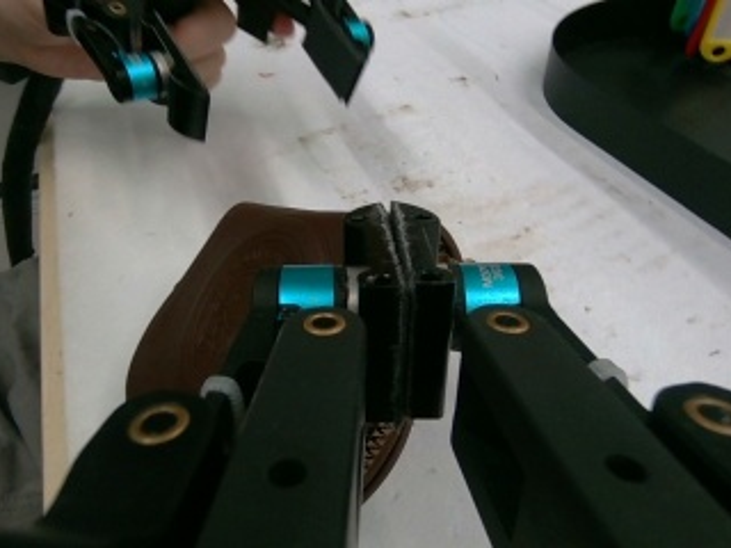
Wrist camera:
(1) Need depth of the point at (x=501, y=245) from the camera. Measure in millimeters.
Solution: 225 mm.
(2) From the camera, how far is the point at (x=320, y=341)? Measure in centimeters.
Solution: 7.1 cm.
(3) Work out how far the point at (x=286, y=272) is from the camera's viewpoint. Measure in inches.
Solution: 3.8 in.
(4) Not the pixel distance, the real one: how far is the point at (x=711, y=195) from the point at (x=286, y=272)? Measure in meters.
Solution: 0.211 m.
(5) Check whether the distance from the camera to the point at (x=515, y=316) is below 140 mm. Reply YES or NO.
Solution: YES.
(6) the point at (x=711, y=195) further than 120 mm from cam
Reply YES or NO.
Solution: YES.
